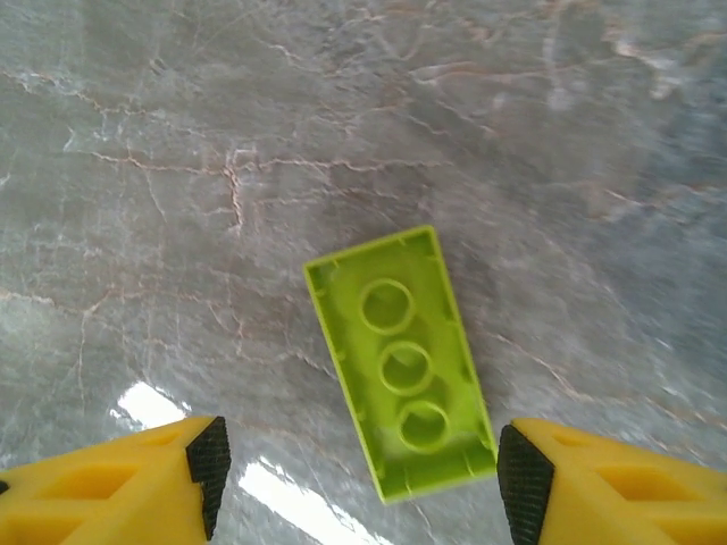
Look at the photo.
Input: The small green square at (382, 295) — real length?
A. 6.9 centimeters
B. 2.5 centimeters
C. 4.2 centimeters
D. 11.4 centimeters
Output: A. 6.9 centimeters
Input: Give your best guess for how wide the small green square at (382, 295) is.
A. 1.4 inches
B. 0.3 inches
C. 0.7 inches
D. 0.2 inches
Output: A. 1.4 inches
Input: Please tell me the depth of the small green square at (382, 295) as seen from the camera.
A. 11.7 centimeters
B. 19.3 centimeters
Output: A. 11.7 centimeters
